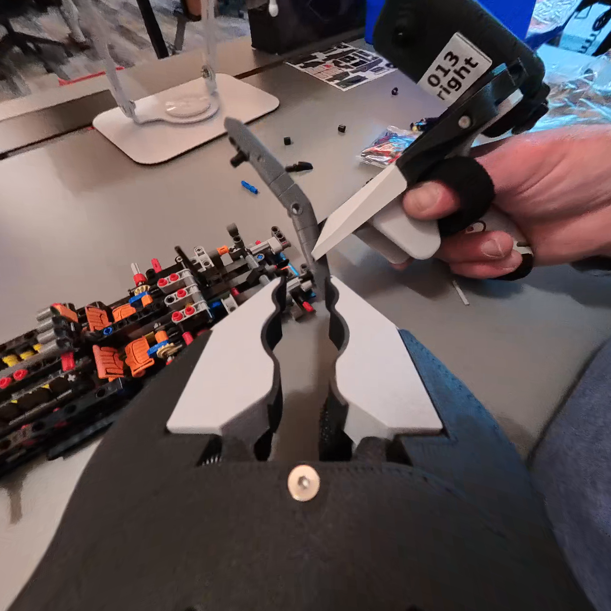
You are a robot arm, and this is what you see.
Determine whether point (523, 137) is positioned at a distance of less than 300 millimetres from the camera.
yes
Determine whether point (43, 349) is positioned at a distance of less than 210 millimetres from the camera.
yes
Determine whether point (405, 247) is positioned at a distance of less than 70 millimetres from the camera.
no
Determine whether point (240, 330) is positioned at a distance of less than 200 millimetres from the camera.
yes
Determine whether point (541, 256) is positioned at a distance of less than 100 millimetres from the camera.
no
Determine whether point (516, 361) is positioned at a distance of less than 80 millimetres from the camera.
no
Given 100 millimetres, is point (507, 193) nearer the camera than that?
no
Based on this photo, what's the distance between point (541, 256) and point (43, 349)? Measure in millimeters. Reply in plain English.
The vector from point (541, 256) to point (43, 349) has a length of 300 millimetres.
